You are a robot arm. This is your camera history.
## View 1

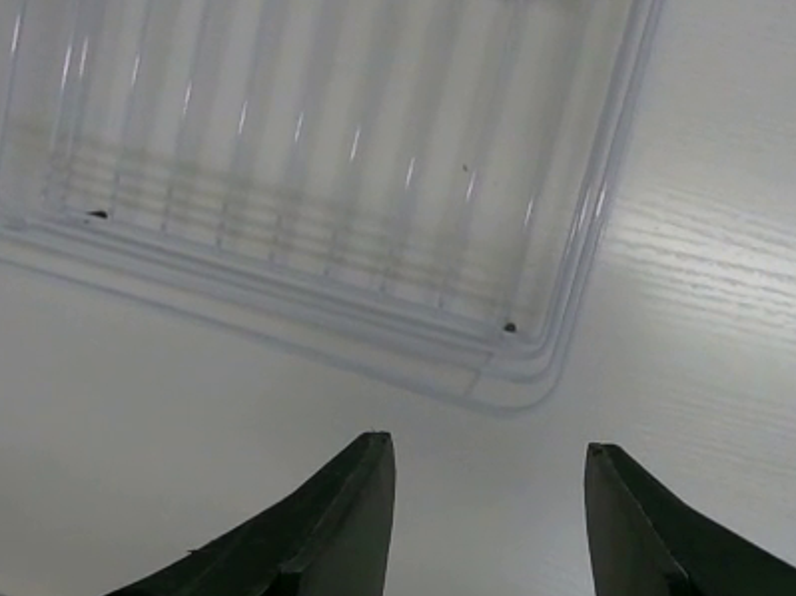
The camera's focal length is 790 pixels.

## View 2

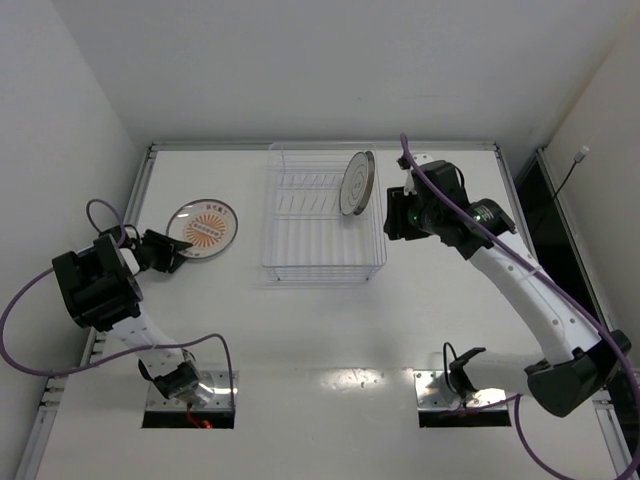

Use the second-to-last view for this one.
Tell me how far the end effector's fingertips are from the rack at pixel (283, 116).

around 310 millimetres

